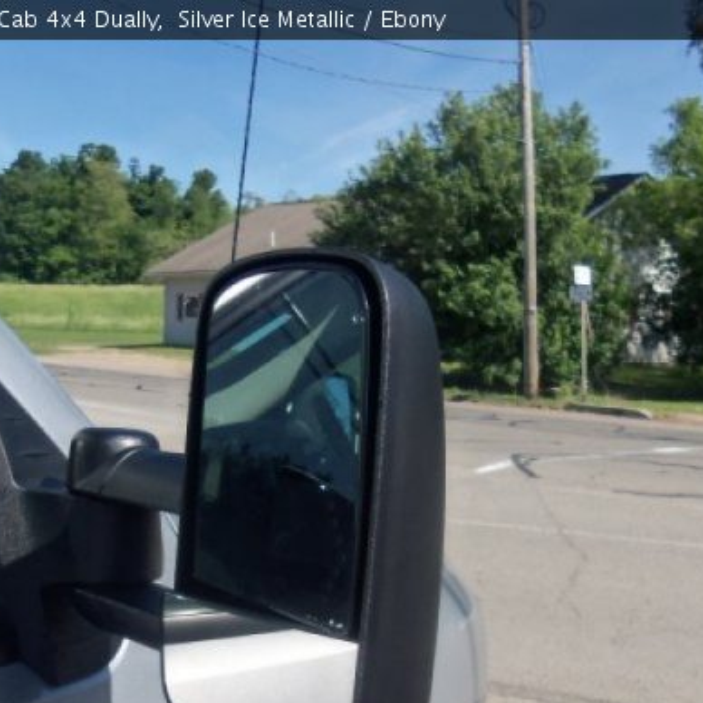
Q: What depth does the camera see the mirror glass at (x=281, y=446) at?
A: 1.458m
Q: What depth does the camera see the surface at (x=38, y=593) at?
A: 1.583m
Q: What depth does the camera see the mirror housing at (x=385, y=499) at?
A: 1.341m
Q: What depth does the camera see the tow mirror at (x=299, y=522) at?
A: 1.420m
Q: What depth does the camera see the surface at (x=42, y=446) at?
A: 1.648m
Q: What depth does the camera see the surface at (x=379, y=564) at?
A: 1.337m
